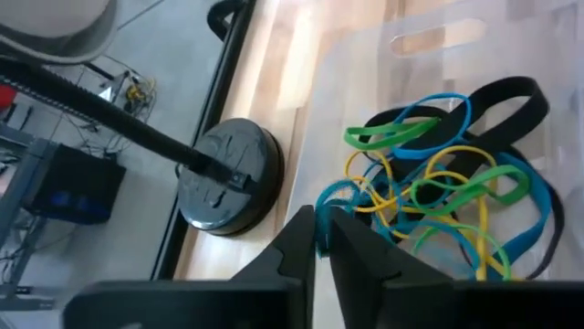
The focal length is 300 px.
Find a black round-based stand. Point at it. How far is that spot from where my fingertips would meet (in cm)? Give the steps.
Where the fingertips would meet: at (322, 219), depth ≈ 11.0 cm
Black round-based stand: at (224, 210), depth ≈ 28.2 cm
Forward = object depth - fingertip depth = 28.2 - 11.0 = 17.2 cm
Right of the fingertips ≈ -7.7 cm
Down from the fingertips ≈ 2.2 cm
Straight-line distance = sqrt(forward^2 + right^2 + down^2) = sqrt(17.2^2 + (-7.7)^2 + 2.2^2) = 19.0 cm
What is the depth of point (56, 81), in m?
0.21
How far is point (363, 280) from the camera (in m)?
0.07
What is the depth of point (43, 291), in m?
2.44
